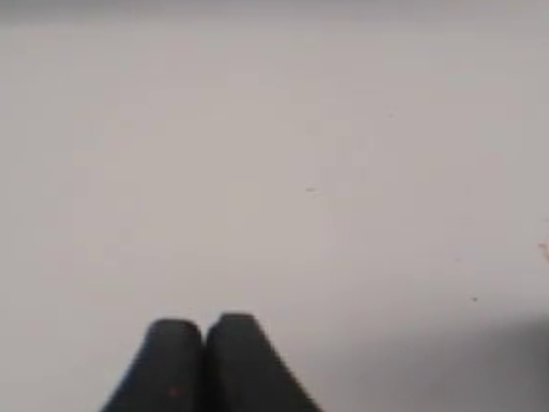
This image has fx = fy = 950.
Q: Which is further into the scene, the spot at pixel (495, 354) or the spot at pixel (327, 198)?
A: spot at pixel (327, 198)
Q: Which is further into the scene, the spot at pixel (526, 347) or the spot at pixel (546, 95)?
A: spot at pixel (546, 95)
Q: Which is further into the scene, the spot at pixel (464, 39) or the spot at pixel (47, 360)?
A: spot at pixel (464, 39)
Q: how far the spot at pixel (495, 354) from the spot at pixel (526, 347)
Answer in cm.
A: 1.3
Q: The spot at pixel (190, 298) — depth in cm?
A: 39.2
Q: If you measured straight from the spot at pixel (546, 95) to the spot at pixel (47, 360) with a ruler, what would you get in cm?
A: 31.5
